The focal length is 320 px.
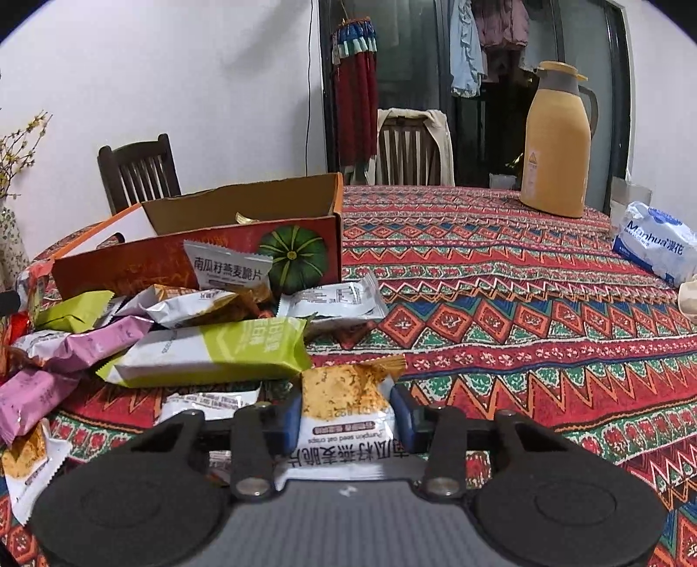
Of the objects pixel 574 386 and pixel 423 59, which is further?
pixel 423 59

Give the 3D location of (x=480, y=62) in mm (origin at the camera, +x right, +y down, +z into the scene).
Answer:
(1033, -2000, 1823)

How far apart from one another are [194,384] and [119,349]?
0.228 ft

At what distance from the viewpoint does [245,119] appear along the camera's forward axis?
64.18 inches

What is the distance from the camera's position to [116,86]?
0.68 metres

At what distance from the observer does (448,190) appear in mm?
635

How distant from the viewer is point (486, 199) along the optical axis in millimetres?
582

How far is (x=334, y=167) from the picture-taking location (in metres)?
1.70

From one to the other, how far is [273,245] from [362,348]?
0.343ft

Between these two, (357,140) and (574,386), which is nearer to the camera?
(574,386)

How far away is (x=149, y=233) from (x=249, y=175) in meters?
1.60

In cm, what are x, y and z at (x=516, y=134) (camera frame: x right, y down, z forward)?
(186.6, -202.4, 286.4)

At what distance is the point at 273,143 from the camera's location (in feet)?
5.69

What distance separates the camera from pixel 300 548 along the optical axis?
41mm

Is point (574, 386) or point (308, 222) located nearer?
point (574, 386)

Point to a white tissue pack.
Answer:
(654, 244)

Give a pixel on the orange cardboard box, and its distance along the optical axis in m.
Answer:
(301, 248), 0.244 m

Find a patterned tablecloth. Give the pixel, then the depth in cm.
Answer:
[500,305], 24.8 cm

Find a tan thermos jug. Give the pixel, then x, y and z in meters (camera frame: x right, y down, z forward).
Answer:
(556, 144), at (0.373, -0.308, 0.438)

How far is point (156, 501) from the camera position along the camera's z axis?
1.76 inches

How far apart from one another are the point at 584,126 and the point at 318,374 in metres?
0.64
